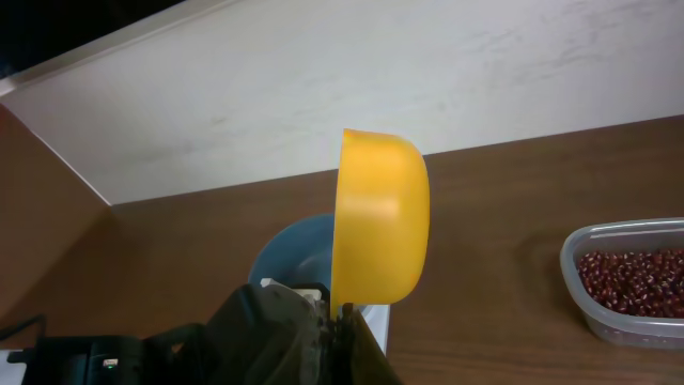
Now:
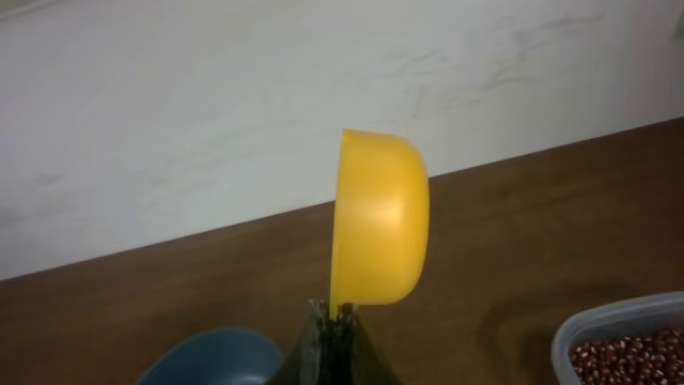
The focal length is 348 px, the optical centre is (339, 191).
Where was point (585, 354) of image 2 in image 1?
[591, 259]
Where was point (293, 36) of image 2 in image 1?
[397, 20]
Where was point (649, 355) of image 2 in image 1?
[645, 264]
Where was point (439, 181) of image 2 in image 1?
[512, 145]
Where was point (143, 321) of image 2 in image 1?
[268, 225]
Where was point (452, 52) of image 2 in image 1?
[527, 33]
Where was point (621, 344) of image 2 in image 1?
[624, 256]
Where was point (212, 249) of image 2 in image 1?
[318, 184]
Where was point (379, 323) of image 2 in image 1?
[439, 239]
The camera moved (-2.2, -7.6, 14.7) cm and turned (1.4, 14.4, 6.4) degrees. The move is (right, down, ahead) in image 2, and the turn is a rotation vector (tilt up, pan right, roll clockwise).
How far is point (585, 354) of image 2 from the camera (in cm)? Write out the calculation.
Match in image 1: (591, 259)
Lens distortion: small
With the camera's turn undone = (591, 259) rotated by (-1.4, -14.4, -6.4) degrees = (482, 238)
Disparity in y = 238 - 354 = -116 px
Pixels from centre = 238 - 191 = 47 px
Depth = (focal length * move down - pixels from centre * move ahead) / disparity = (348 * (-7.6) - 47 * 14.7) / (-116) = (-2644.8 - 690.9) / (-116) = -3335.7 / (-116) = 28.8 cm
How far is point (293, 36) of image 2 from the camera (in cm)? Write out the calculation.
Match in image 1: (397, 20)
Lens distortion: small
With the camera's turn undone = (397, 20) rotated by (-1.4, -14.4, -6.4) degrees = (290, 31)
Disparity in y = 31 - 36 = -5 px, too small to triangulate
Depth: about 40.8 cm
